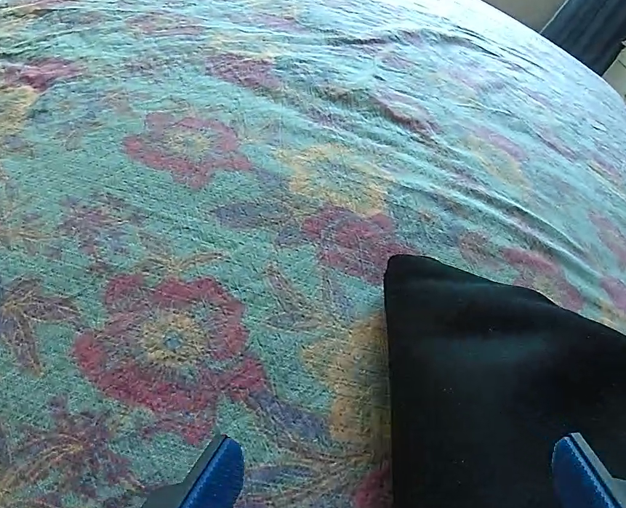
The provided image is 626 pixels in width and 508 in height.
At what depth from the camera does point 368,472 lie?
15.4cm

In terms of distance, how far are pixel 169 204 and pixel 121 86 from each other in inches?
5.03

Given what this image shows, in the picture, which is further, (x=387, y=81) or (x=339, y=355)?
(x=387, y=81)

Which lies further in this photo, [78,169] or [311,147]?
[311,147]

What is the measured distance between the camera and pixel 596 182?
0.48 meters

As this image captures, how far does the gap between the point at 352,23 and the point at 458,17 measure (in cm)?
46.9

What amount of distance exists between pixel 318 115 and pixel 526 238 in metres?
0.18

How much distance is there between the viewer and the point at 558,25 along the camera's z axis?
2.37 metres

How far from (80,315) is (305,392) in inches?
3.83

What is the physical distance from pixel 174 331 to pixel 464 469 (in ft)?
0.40

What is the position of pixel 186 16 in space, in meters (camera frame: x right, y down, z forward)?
(-0.134, -0.237, 0.386)

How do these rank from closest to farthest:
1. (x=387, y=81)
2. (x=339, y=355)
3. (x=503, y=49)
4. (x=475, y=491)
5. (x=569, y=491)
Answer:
(x=569, y=491), (x=475, y=491), (x=339, y=355), (x=387, y=81), (x=503, y=49)

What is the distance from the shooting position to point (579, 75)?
42.75 inches

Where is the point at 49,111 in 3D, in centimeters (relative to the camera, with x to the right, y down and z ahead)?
(-16.9, -9.4, 23.7)

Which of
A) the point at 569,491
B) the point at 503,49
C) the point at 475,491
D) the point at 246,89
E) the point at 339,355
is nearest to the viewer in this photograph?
the point at 569,491

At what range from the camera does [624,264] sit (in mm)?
361

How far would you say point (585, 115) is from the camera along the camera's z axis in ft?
2.35

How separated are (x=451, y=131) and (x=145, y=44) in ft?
0.93

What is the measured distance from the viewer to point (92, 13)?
34.4 centimetres

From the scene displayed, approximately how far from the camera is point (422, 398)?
0.16 m

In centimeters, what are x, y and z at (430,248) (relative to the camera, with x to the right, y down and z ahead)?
(6.9, -0.4, 25.7)

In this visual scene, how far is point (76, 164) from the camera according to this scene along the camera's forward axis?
0.702 feet

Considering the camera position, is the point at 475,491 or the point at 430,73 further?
the point at 430,73
